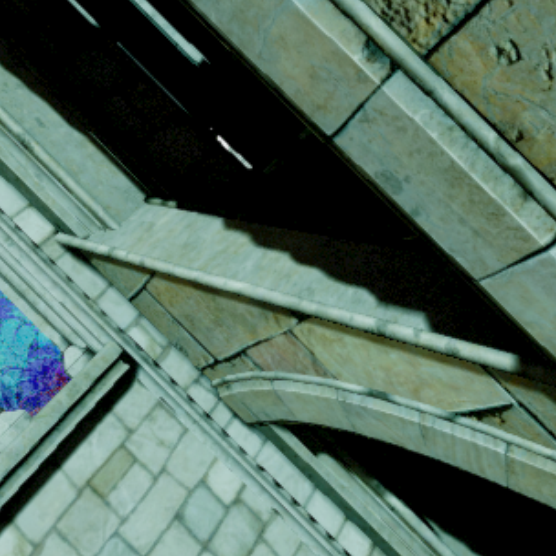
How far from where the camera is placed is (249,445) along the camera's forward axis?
548 cm

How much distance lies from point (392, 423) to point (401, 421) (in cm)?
10

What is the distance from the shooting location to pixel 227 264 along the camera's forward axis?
13.6 ft

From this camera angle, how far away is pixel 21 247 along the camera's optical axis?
201 inches

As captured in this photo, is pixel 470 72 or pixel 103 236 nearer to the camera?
pixel 470 72

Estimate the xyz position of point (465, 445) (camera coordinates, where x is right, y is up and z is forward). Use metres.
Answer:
(1.08, -0.91, 3.65)

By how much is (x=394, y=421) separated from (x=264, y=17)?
8.91ft

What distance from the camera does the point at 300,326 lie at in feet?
12.7

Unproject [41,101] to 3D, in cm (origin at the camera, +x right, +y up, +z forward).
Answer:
(-211, 158, 499)

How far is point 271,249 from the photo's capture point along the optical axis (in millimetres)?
4116

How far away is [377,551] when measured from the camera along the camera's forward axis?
576 centimetres

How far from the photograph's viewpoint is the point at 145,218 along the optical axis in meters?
4.97

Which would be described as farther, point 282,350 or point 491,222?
point 282,350

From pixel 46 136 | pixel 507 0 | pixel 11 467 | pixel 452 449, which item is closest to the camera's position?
pixel 507 0

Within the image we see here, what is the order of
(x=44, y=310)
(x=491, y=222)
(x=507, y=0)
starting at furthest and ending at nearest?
(x=44, y=310) > (x=491, y=222) > (x=507, y=0)

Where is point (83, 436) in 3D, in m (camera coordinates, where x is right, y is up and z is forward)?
(-1.57, -1.20, 5.05)

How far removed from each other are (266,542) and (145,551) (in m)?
1.03

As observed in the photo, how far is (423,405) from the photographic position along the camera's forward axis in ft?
12.0

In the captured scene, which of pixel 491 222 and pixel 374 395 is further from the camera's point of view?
pixel 374 395

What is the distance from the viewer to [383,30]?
1.93 m

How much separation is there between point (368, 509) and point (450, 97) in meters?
4.33

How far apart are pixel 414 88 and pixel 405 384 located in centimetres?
206

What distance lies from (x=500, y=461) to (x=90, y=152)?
390 cm
